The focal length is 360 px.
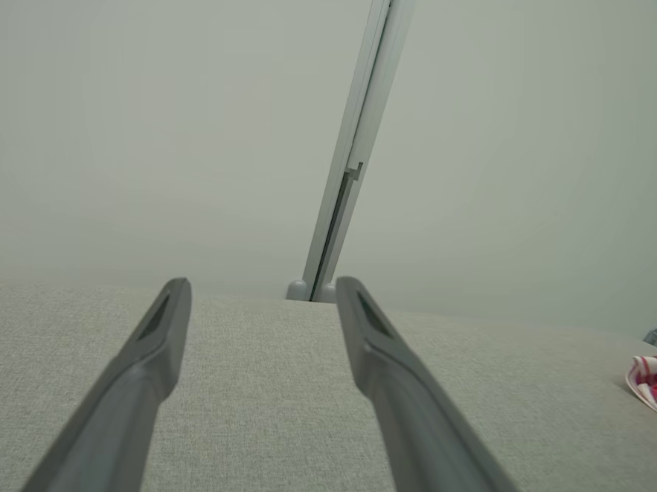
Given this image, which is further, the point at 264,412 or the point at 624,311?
the point at 624,311

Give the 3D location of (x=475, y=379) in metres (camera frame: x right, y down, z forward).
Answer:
(0.140, 0.130, 0.369)

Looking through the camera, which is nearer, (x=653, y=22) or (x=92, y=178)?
(x=92, y=178)

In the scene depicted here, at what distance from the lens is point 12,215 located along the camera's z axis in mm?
583

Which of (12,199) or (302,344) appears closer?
(302,344)

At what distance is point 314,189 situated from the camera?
0.72m

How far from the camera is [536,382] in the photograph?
0.39 meters

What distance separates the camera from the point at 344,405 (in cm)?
28.3

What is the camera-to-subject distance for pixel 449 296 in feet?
2.94

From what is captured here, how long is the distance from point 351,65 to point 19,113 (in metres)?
0.56

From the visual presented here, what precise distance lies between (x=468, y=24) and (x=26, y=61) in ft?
2.40

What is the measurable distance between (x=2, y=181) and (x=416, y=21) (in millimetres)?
767

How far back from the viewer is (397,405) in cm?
7.0

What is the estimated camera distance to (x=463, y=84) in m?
0.71

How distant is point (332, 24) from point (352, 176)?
25.9cm

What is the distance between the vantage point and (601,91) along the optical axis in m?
0.78

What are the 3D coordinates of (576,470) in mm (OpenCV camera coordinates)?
(185, 169, 285)

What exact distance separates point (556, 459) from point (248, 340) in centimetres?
26.2

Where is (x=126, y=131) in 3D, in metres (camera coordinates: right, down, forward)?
(-0.344, -0.199, 0.587)

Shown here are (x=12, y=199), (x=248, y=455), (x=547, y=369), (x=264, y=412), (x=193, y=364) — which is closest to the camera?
(x=248, y=455)

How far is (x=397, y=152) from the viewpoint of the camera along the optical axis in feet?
2.40

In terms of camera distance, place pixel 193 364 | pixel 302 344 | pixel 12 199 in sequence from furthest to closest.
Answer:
pixel 12 199 > pixel 302 344 > pixel 193 364

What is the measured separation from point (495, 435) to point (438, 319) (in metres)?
0.21
